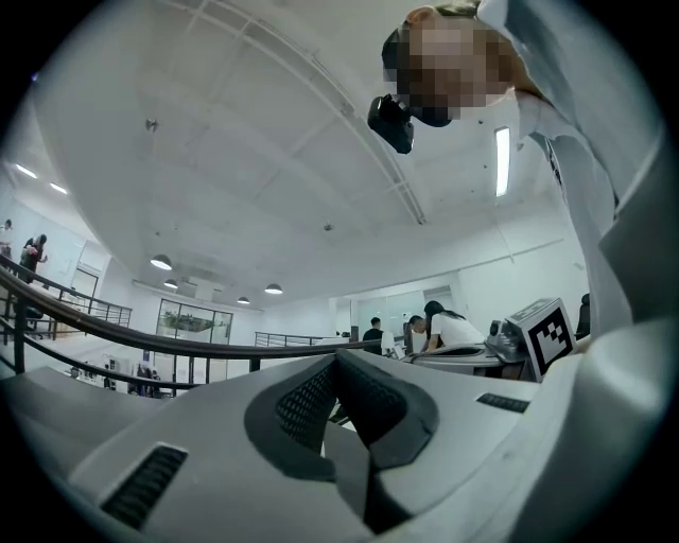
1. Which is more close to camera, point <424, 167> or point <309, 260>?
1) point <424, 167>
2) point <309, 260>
1)
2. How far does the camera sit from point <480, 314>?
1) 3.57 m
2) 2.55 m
2)
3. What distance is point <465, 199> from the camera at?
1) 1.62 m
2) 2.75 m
2)
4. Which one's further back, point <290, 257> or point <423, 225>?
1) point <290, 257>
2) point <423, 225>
1)
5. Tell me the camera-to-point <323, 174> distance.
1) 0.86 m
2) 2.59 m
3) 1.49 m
2)
